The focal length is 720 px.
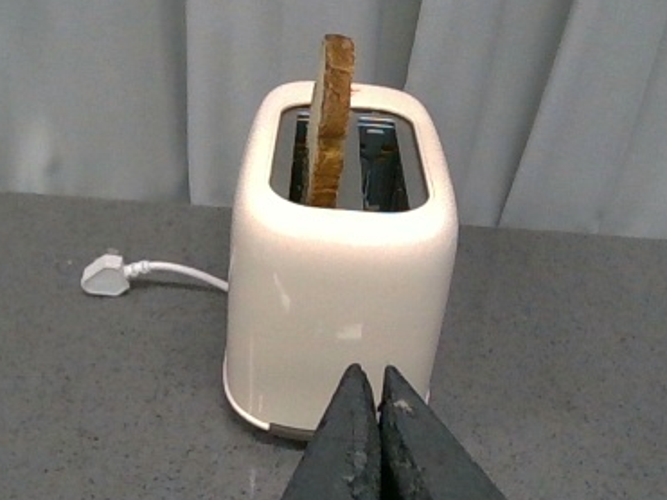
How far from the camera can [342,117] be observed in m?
0.37

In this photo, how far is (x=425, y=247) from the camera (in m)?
0.39

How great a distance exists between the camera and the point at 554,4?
2.016 feet

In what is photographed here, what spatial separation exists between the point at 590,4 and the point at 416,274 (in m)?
0.33

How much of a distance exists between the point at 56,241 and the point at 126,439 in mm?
259

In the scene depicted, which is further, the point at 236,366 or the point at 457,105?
the point at 457,105

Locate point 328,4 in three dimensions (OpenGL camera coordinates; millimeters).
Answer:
(-5, 207, -609)

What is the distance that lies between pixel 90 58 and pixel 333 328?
39.3 cm

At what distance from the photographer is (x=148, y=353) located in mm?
523

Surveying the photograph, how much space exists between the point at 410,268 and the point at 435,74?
300mm

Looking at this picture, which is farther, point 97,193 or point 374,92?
point 97,193

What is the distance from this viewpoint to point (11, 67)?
659 mm

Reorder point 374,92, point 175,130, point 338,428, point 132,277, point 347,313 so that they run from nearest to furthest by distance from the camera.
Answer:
point 338,428
point 347,313
point 374,92
point 132,277
point 175,130

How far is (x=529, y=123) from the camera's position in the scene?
67.3cm

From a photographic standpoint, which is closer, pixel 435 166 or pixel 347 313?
pixel 347 313

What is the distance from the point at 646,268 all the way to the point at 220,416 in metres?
0.43

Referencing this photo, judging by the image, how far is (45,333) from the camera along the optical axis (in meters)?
0.53

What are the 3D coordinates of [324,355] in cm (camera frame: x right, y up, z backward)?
(-0.6, -6.1, -41.5)

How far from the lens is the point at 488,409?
50.5cm

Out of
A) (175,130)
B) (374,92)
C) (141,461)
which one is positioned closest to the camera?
(141,461)

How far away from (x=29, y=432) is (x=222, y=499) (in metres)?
0.14

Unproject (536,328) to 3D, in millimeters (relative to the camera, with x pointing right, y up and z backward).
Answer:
(164, -63, -588)

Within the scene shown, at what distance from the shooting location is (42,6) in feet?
2.04
